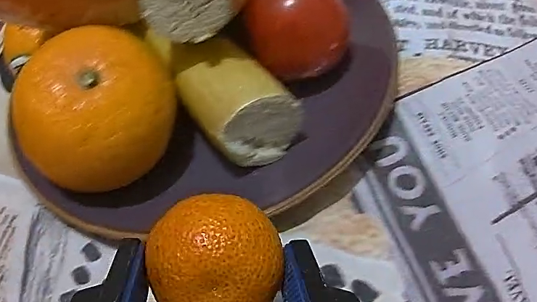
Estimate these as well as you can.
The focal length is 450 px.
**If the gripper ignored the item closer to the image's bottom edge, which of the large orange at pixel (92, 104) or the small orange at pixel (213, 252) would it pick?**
the large orange

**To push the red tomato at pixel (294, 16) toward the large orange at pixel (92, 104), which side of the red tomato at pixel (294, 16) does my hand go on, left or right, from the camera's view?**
right

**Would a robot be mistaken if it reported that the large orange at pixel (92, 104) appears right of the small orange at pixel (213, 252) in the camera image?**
yes

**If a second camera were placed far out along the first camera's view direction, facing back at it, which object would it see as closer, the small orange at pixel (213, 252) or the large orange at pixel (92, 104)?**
the large orange

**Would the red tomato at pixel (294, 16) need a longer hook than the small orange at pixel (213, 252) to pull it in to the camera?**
yes

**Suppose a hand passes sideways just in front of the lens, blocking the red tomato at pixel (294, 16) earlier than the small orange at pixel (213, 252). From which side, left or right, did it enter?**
right

